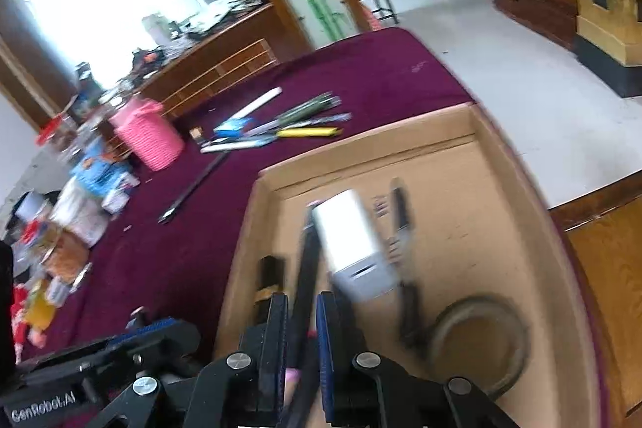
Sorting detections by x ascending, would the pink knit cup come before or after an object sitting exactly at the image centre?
before
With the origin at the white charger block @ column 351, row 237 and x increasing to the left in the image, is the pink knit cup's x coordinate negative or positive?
positive
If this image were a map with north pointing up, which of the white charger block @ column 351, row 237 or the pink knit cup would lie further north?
the pink knit cup
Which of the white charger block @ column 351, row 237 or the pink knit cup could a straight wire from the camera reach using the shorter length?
the white charger block
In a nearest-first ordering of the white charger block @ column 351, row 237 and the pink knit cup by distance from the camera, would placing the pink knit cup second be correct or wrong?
correct
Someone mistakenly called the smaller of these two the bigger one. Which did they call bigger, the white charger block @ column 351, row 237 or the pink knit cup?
the white charger block
